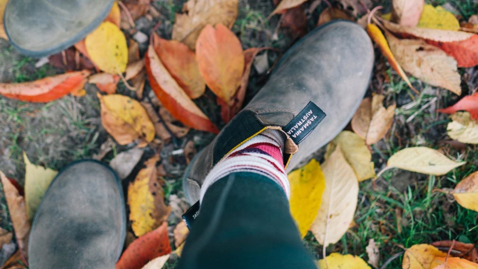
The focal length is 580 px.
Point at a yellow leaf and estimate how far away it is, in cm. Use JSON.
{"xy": [336, 199], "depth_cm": 64.6}
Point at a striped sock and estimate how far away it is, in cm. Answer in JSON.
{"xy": [253, 160], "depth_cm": 52.6}
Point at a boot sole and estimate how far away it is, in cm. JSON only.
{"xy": [99, 18], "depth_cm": 66.7}
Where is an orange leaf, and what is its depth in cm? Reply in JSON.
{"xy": [43, 87], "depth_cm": 66.9}
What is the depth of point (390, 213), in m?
0.683
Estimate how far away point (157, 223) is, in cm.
67.9
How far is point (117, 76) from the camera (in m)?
0.680
